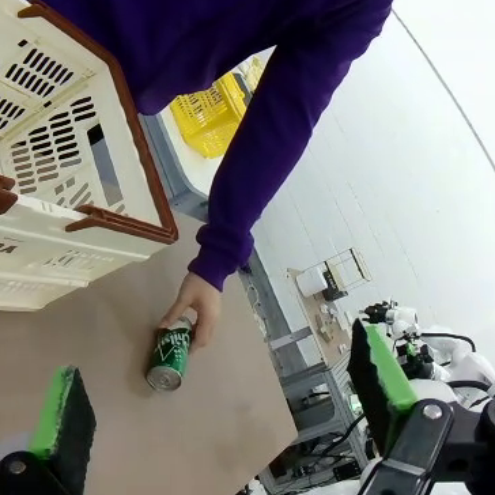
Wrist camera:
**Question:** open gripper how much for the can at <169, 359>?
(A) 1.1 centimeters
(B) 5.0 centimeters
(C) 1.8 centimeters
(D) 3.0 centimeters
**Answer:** B

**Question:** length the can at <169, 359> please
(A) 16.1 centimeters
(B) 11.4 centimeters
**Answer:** B

